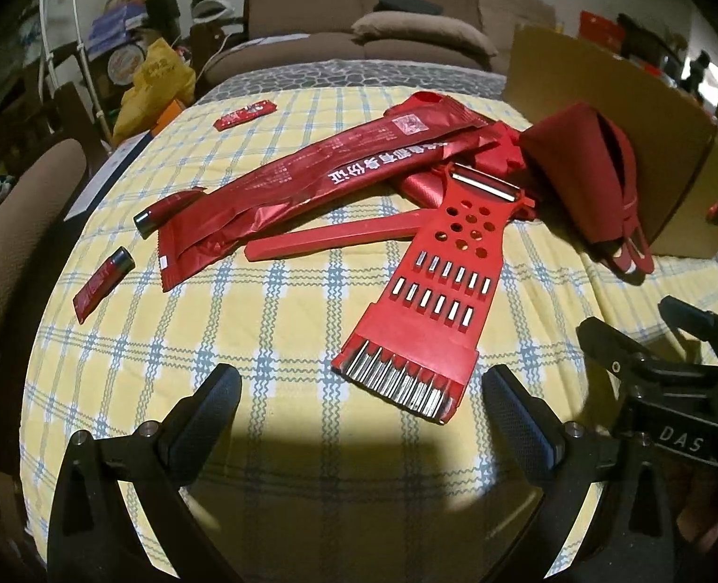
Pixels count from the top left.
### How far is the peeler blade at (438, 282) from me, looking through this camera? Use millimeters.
roughly 119 mm

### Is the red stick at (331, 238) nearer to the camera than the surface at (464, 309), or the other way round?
the surface at (464, 309)

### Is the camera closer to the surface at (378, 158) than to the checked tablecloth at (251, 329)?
no

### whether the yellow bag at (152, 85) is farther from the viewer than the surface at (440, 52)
no

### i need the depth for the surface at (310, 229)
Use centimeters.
roughly 14.6 cm

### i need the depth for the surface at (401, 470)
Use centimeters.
roughly 8.7 cm

